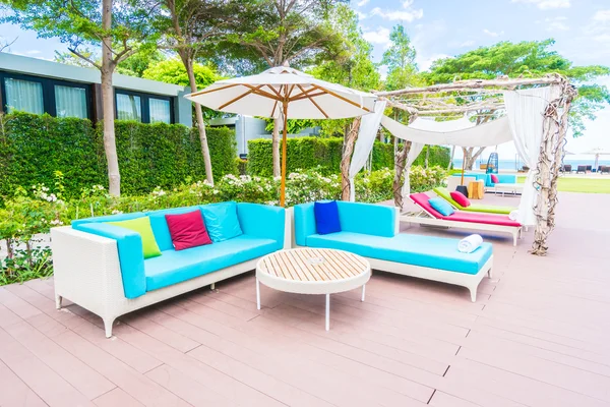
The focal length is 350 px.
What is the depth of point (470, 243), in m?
3.937
